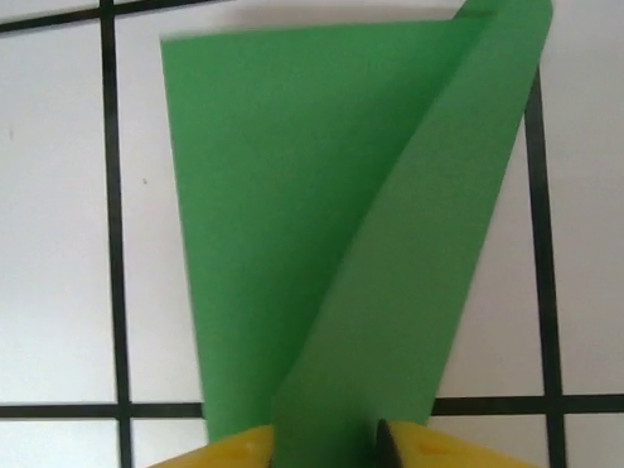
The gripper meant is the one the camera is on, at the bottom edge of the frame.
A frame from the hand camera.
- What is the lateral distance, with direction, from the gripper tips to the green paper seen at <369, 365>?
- right: 0.3 in
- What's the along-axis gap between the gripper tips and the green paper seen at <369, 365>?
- approx. 0.5 in
